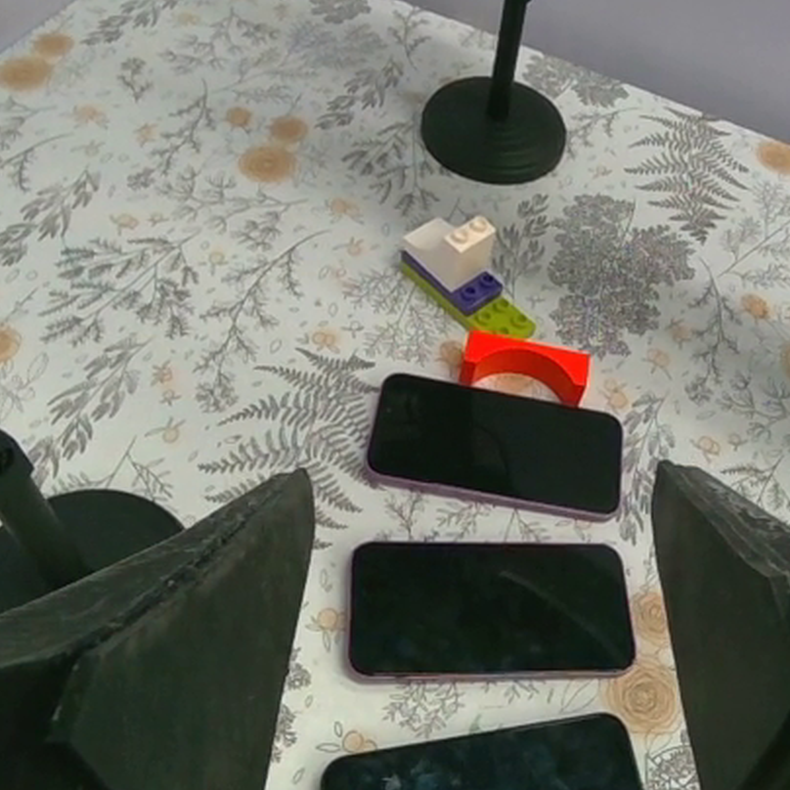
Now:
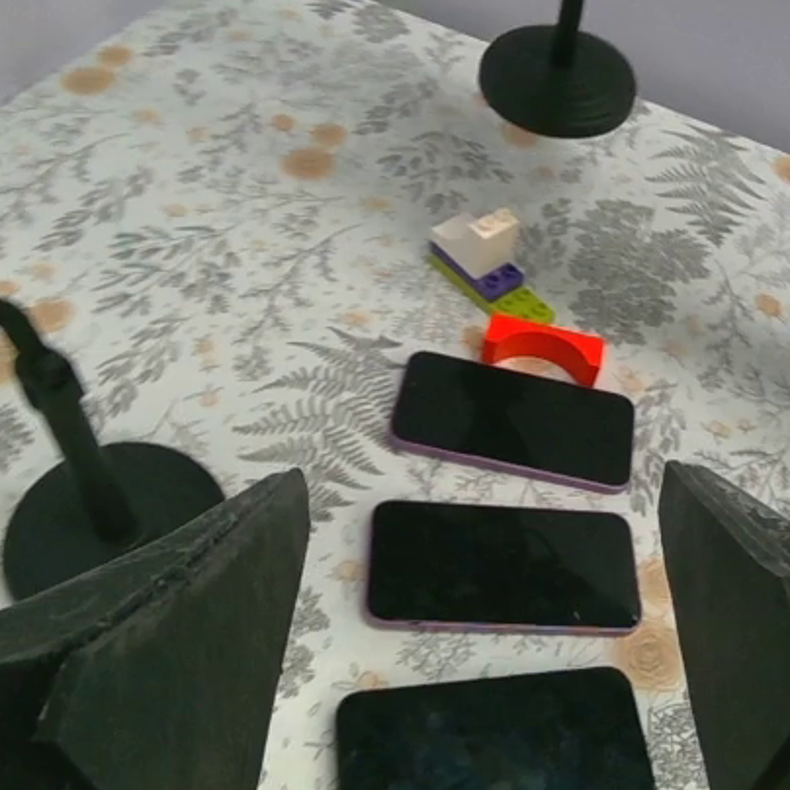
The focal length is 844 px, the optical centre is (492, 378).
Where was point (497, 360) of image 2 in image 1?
[476, 380]
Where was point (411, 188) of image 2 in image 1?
[379, 188]
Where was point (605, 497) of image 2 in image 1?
[593, 526]
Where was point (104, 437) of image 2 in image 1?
[58, 483]
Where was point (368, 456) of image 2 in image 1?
[344, 491]
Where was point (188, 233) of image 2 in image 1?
[141, 246]
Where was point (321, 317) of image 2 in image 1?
[289, 337]
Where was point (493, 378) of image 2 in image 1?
[473, 400]
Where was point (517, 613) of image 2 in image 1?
[507, 659]
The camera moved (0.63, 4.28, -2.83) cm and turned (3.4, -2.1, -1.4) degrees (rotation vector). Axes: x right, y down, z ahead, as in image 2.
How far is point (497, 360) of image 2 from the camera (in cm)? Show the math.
Same point in image 1: (476, 380)
Lens distortion: small
Without the rotation = (476, 380) rotated by (-3.4, 2.1, 1.4) degrees = (506, 430)
Parallax in y = 430 - 360 = 70 px
Pixels from centre = 430 - 378 = 52 px
Depth = (focal length * move down - pixels from centre * move ahead) / parallax = (844 * 4.28 - 52 * (-2.83)) / 70 = (3612.32 - (-147.16)) / 70 = 3759.48 / 70 = 53.7 cm
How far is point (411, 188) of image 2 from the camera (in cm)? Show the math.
Same point in image 1: (379, 188)
Lens distortion: small
Without the rotation = (379, 188) rotated by (-3.4, 2.1, 1.4) degrees = (415, 238)
Parallax in y = 238 - 188 = 50 px
Pixels from centre = 238 - 378 = -140 px
Depth = (focal length * move down - pixels from centre * move ahead) / parallax = (844 * 4.28 - (-140) * (-2.83)) / 50 = (3612.32 - 396.2) / 50 = 3216.12 / 50 = 64.3 cm
